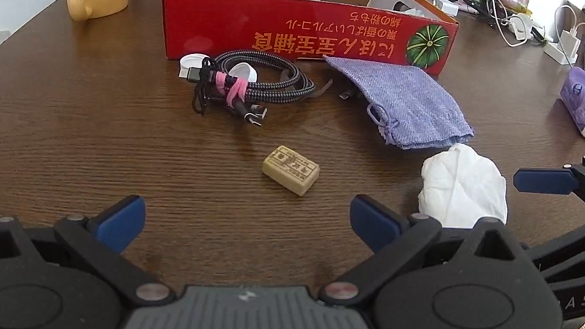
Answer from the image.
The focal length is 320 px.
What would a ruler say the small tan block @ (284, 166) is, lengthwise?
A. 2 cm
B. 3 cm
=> B.
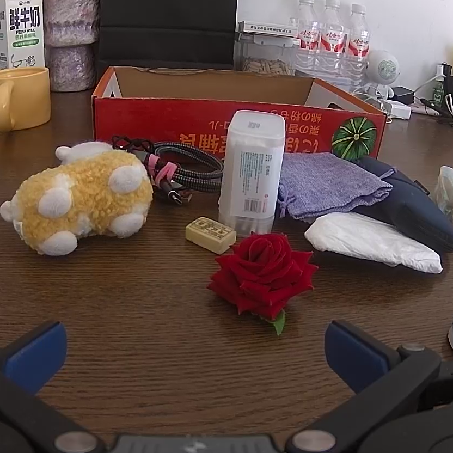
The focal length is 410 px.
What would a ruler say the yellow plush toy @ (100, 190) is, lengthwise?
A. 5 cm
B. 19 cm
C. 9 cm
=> C.
